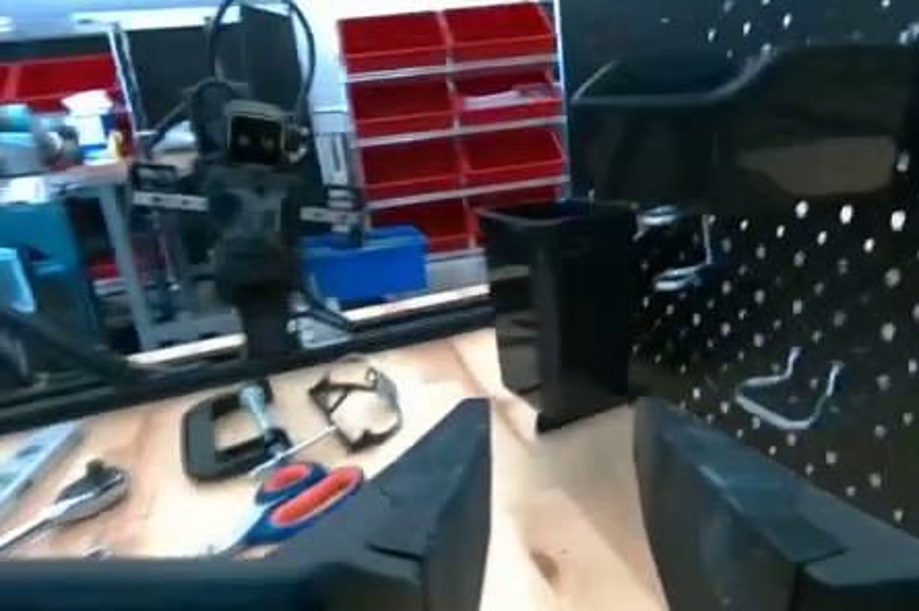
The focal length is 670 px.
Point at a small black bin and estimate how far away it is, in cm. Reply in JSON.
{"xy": [562, 267], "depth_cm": 41.7}
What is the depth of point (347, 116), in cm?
371.6
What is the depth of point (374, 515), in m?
0.07
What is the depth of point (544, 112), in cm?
397.5
